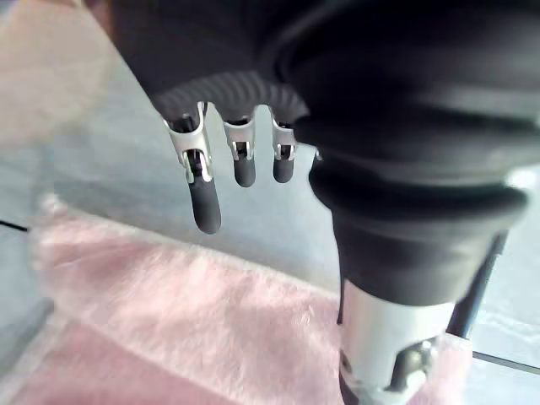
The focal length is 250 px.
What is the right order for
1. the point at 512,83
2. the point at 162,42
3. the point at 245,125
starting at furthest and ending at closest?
the point at 245,125 > the point at 162,42 > the point at 512,83

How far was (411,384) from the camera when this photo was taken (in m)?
0.078

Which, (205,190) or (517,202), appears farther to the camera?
(205,190)

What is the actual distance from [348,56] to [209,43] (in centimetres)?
3.5

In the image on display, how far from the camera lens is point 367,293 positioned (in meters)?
0.069

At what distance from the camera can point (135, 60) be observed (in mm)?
73

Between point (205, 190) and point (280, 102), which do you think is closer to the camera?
point (280, 102)

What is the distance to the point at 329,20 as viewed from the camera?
4.8cm

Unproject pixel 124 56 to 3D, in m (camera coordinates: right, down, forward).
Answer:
(-0.044, -0.044, 0.073)

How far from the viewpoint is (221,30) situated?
0.058 meters

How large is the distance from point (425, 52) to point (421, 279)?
0.048m

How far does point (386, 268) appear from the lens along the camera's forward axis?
0.063m

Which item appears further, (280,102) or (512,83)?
(280,102)

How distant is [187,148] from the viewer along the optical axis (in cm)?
12.6

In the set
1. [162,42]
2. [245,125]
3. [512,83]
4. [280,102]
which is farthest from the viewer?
[245,125]

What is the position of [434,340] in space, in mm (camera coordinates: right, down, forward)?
(45, 38, 74)

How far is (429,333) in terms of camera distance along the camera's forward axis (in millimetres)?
69

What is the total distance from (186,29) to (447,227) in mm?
74

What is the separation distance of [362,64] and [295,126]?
0.024m

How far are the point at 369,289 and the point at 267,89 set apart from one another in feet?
0.208

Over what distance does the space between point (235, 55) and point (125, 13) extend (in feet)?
0.090

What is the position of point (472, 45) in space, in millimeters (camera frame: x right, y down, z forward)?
(31, -26, 40)

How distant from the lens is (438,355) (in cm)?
22.7
